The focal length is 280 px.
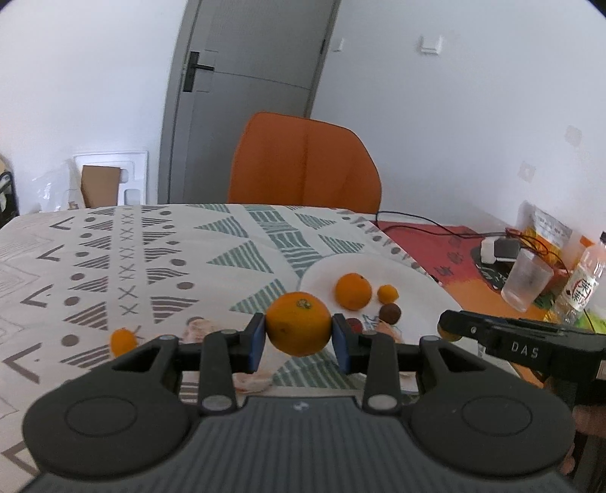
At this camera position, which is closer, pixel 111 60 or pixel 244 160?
pixel 244 160

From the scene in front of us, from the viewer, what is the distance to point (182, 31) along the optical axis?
1051 millimetres

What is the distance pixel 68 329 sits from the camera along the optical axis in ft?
0.613

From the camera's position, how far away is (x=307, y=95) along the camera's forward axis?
158.3 centimetres

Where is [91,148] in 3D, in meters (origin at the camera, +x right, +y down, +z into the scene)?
(-1.172, -0.584, 1.171)

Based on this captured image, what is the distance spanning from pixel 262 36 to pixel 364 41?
57.6cm

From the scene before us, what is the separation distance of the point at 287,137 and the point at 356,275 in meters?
0.558

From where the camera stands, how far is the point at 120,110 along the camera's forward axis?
1.153 m

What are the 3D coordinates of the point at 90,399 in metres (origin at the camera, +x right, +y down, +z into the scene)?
(-0.053, 0.036, 0.049)

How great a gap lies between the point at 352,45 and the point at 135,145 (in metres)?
1.333

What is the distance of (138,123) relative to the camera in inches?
49.03

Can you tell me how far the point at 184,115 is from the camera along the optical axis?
134.0 centimetres

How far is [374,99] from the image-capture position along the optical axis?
1.171 m

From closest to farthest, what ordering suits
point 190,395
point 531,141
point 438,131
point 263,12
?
point 190,395 < point 531,141 < point 438,131 < point 263,12

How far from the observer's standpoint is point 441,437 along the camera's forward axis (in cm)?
4.4

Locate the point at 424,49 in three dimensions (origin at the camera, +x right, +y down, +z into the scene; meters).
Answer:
(0.503, -0.832, 0.845)

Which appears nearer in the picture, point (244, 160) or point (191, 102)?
point (244, 160)

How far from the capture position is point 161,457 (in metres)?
0.039

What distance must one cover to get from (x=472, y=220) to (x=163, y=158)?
155.0 centimetres

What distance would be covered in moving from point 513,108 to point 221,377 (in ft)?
3.294

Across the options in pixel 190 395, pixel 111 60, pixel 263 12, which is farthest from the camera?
pixel 263 12

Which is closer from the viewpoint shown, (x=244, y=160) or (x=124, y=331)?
(x=124, y=331)

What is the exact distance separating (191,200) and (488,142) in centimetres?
156.8
